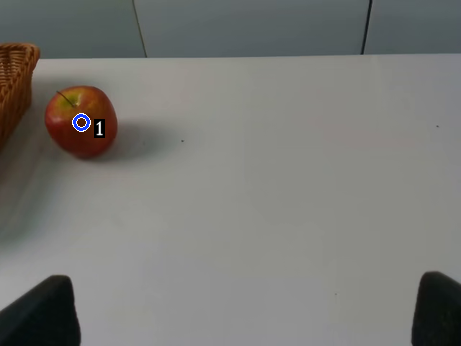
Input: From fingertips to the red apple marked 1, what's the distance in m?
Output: 0.416 m
